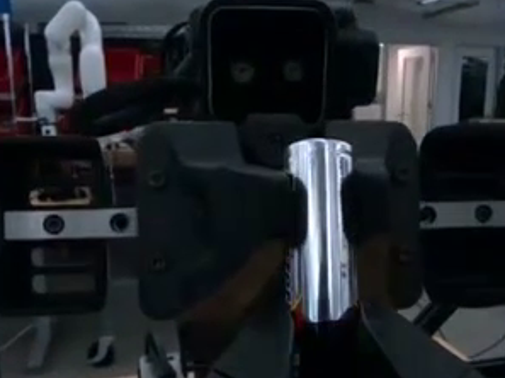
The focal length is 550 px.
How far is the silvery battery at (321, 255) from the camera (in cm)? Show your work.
True size ≈ 3.7 cm
Edges: (318, 138), (323, 322)
Apparent size = √((323 - 318)² + (322 - 138)²) = 184 px
Distance from the camera = focal length × true size / apparent size = 550 × 3.7 / 184 = 11.1 cm
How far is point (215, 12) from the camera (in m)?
0.195
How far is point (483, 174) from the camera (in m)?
0.198
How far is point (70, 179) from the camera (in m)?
0.185
